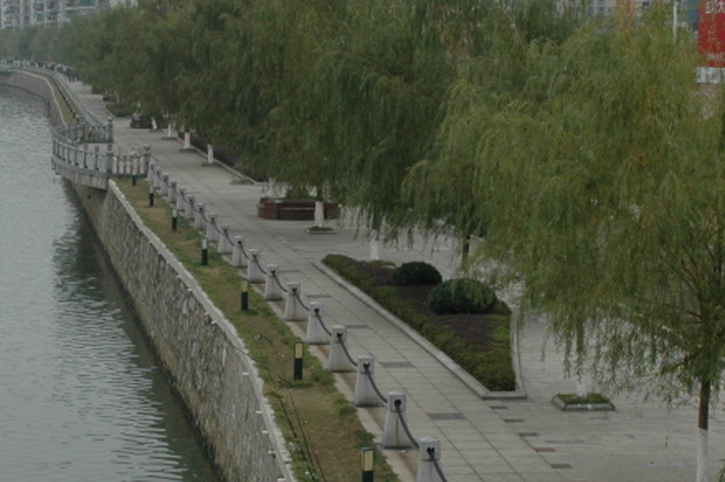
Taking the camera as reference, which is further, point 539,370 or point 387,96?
point 387,96

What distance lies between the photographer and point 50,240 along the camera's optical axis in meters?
47.5

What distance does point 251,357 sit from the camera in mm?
22494

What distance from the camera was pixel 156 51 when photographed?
56.7m

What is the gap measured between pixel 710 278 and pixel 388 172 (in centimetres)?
1279

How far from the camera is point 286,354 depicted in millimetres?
23105

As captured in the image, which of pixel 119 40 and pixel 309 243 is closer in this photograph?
pixel 309 243

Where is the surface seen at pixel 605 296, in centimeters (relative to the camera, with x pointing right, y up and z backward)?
(262, -60, -1691)

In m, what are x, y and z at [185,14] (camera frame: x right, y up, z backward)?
(-6.42, 8.25, -55.52)

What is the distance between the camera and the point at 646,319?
54.2 ft

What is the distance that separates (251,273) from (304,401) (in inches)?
384

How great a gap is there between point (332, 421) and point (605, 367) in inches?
180

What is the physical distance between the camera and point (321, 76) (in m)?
30.5

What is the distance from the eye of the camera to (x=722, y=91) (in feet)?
51.2

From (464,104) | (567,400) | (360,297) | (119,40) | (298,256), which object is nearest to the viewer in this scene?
(567,400)

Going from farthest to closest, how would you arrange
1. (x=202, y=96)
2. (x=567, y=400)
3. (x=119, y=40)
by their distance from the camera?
(x=119, y=40) → (x=202, y=96) → (x=567, y=400)

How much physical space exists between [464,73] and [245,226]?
1456cm

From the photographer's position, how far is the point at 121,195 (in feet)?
141

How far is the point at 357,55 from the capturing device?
1168 inches

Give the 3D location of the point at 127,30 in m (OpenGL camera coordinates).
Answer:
(-10.90, 9.79, -70.89)

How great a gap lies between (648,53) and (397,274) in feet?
36.9

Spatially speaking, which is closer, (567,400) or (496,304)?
(567,400)

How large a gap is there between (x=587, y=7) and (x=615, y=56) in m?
10.3
